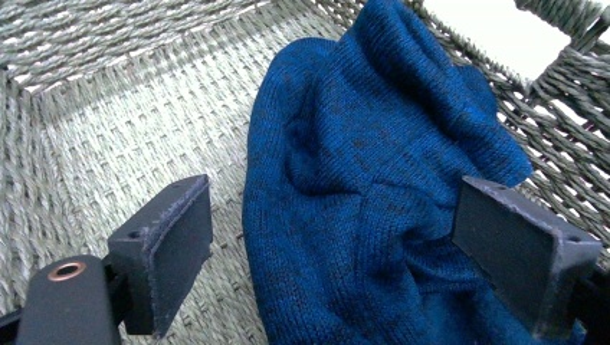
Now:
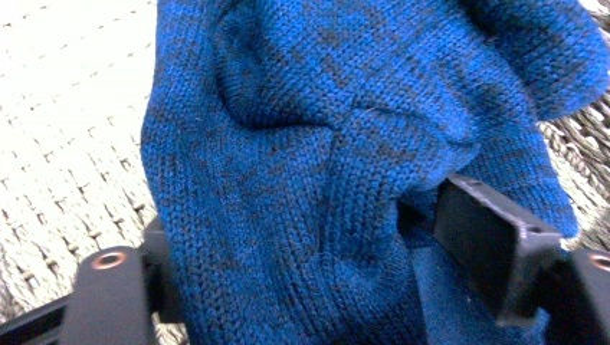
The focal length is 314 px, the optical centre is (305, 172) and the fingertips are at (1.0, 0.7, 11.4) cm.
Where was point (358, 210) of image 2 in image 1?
[377, 242]
